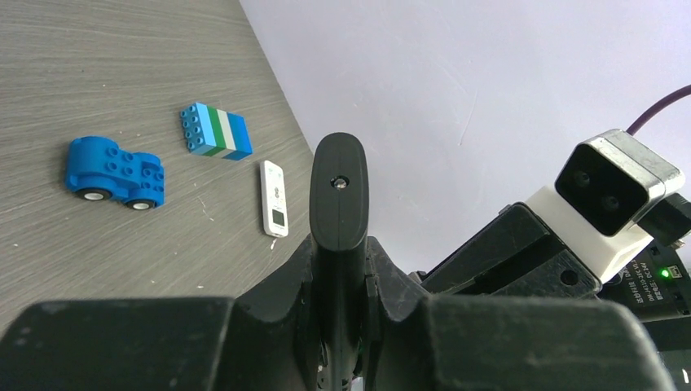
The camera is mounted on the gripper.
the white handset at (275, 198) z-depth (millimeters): 592
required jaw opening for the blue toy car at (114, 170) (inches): 2.0
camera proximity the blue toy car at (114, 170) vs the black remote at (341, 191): black remote
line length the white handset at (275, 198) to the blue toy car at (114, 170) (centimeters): 27.7
